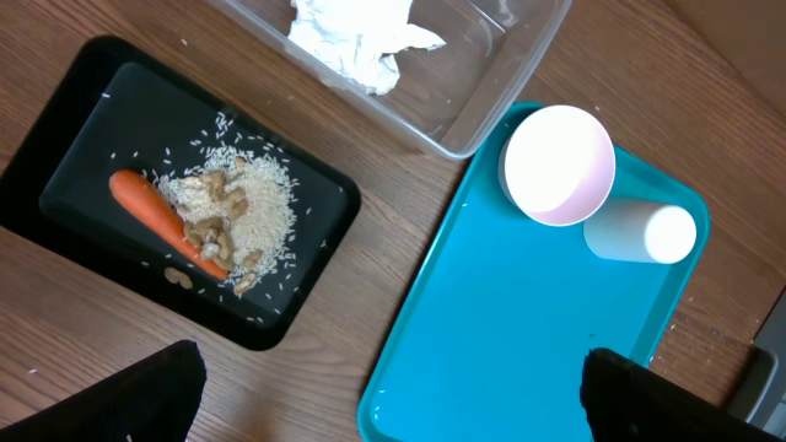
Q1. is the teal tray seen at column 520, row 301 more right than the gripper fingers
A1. Yes.

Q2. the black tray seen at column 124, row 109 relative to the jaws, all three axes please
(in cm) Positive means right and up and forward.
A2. [-25, +0, +31]

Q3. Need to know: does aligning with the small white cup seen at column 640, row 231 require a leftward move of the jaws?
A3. No.

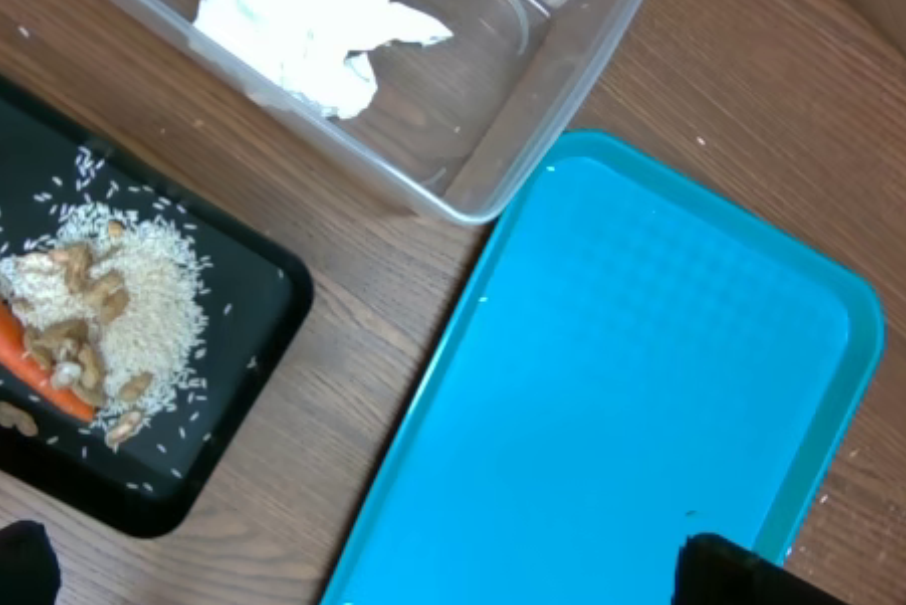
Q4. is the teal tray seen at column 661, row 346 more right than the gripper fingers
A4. Yes.

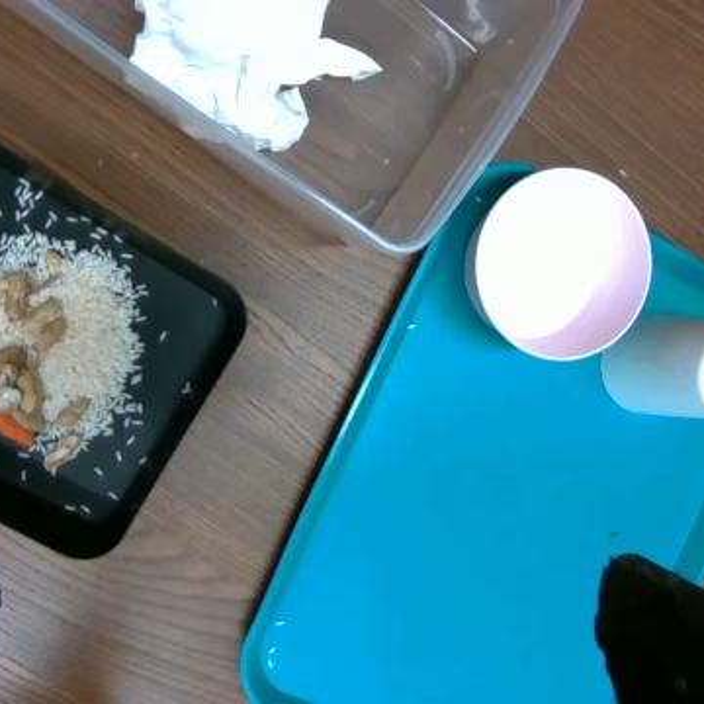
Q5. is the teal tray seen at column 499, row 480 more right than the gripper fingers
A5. Yes.

